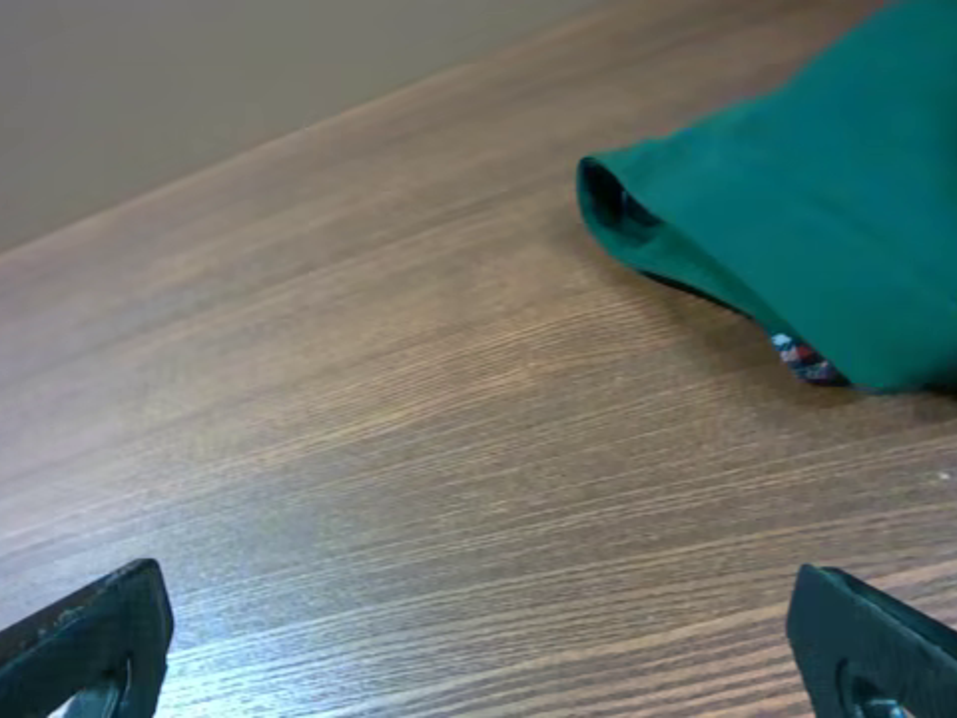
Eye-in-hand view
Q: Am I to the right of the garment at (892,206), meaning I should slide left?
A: No.
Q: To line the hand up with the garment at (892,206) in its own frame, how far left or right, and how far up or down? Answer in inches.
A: Move 5.4 inches to the right and 1.0 inches up.
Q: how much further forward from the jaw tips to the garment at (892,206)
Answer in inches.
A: 6.1 inches along the approach axis.
